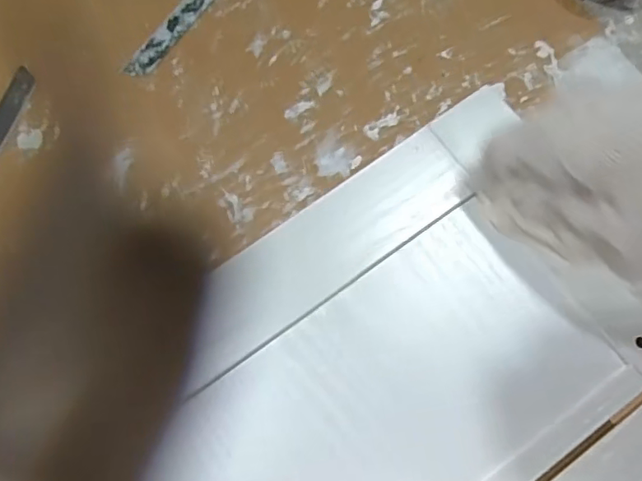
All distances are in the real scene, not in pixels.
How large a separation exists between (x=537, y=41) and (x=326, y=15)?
141 millimetres

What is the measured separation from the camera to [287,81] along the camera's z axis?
1.230 ft

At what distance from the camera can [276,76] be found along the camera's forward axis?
376 mm

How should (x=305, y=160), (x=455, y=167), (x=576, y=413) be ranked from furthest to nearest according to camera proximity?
(x=305, y=160) → (x=455, y=167) → (x=576, y=413)

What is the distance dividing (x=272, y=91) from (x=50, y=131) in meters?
0.146

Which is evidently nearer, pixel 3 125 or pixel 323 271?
pixel 323 271

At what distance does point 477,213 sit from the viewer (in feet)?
0.886

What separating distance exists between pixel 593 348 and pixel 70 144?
322 mm

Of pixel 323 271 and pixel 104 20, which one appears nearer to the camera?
pixel 323 271

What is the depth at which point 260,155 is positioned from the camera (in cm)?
36.0

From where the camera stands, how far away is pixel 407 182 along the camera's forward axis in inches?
10.81

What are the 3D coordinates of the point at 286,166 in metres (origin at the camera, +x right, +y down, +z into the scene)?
(-0.022, -0.046, 0.357)

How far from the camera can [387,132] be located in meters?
0.362

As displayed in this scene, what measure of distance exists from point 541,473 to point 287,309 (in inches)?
4.99

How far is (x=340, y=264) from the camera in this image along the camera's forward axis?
268mm

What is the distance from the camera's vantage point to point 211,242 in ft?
1.118

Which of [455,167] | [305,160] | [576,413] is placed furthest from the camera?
[305,160]

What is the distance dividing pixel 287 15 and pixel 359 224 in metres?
0.192

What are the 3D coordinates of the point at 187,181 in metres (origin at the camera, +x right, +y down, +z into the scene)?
(-0.083, -0.037, 0.355)

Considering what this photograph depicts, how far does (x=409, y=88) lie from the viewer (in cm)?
37.1

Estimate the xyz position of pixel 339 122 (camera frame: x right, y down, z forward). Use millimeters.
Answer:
(12, -75, 366)

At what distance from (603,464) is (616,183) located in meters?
0.120
